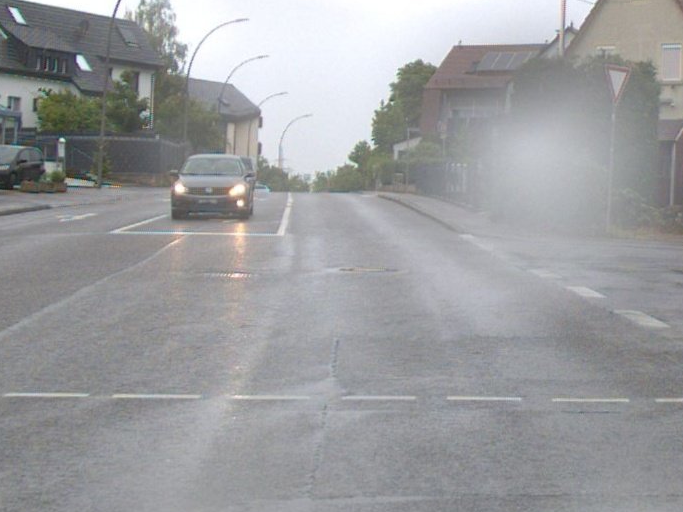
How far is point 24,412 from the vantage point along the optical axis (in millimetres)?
10090

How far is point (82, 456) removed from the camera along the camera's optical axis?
8.58m

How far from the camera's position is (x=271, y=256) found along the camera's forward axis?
79.9 ft

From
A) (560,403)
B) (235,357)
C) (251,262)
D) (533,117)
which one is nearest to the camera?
(560,403)

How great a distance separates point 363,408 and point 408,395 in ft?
1.66

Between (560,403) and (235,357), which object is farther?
(235,357)

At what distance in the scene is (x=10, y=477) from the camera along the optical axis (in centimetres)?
806

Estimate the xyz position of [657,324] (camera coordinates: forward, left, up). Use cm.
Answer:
(1493, -294, -62)

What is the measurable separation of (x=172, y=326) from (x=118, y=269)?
23.4 feet

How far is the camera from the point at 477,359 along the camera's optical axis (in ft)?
40.8

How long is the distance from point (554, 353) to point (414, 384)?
198cm

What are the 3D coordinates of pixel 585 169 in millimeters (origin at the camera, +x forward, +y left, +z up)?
(31493, -4796, 1610)

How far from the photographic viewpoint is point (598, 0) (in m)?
61.4

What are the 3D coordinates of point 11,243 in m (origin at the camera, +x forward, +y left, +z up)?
(26.79, 5.24, 0.22)

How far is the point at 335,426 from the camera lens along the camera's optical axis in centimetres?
944

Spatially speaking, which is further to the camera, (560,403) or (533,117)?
(533,117)

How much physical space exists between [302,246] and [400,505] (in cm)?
1979

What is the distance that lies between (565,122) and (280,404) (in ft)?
89.7

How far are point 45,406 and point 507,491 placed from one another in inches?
141

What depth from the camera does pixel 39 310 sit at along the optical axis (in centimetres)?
1618

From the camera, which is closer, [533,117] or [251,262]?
[251,262]

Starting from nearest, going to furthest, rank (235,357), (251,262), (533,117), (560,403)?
(560,403), (235,357), (251,262), (533,117)

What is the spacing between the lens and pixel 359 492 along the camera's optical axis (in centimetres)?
761
